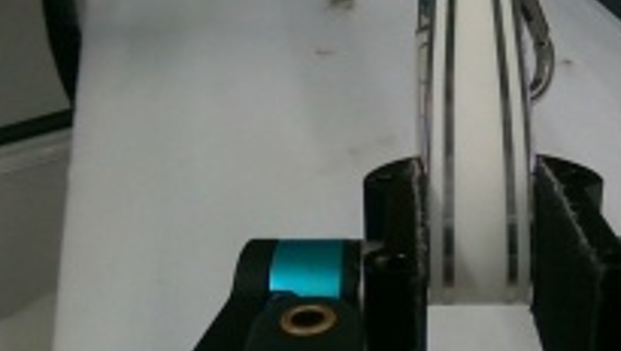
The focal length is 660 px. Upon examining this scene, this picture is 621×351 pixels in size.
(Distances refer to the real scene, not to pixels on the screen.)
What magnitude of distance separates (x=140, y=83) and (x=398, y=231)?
35.7cm

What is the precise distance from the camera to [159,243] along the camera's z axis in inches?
12.05

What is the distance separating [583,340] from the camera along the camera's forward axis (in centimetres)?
7.2

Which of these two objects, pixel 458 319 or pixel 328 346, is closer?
pixel 328 346

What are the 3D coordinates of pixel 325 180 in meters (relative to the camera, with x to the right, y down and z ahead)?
(0.008, 0.002, 0.308)

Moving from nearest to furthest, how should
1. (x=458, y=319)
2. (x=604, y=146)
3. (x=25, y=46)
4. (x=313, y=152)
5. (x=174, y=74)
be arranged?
(x=458, y=319) < (x=604, y=146) < (x=313, y=152) < (x=174, y=74) < (x=25, y=46)

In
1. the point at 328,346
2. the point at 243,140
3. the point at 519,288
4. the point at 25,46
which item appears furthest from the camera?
the point at 25,46

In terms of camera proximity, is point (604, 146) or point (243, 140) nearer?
point (604, 146)

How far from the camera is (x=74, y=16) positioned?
1.740 ft

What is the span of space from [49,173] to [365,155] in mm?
1373

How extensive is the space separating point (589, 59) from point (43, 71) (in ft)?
6.065

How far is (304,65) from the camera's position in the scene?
1.249 ft

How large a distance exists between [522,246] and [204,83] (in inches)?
13.01

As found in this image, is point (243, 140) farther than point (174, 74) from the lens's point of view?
No

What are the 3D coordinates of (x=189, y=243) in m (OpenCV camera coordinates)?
(-0.052, 0.030, 0.301)

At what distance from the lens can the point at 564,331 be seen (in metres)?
0.078

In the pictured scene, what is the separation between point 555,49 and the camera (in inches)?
13.14

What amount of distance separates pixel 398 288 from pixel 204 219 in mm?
244

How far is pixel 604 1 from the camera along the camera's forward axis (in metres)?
0.348

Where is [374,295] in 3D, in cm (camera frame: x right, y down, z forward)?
(0.7, 1.3, 7.3)

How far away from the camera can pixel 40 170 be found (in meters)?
1.573

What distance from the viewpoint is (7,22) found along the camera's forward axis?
2242mm
